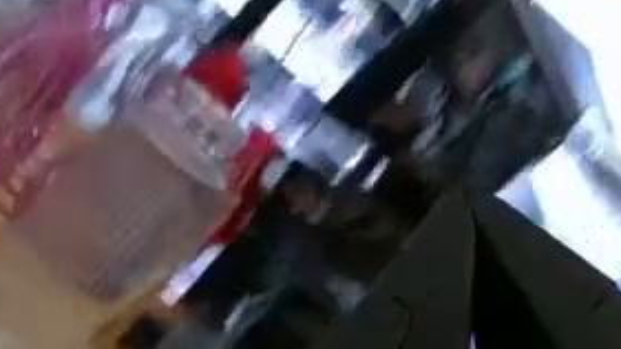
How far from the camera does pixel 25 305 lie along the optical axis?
0.29 meters

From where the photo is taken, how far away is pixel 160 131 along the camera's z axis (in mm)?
297

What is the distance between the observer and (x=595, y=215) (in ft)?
11.84

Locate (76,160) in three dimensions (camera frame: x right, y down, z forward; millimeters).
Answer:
(-92, -7, 299)

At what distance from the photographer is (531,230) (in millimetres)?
90

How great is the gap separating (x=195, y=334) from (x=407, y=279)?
2.522ft

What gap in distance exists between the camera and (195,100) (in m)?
0.32

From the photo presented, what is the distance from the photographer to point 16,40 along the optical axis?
1.174 ft

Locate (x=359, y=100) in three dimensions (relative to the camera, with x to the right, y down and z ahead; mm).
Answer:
(73, -109, 1038)

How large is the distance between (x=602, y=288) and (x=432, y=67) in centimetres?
102.0

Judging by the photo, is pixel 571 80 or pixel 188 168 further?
pixel 571 80

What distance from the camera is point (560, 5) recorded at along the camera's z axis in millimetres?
3464

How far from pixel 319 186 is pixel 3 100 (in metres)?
0.32

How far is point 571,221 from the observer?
362.3 centimetres

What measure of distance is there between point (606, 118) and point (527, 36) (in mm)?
2661

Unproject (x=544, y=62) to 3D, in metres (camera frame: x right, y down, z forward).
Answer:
(0.416, -0.197, 1.220)

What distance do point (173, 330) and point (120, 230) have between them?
20.84 inches

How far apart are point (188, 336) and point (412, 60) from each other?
49.3 cm

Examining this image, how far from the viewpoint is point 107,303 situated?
30.1 cm
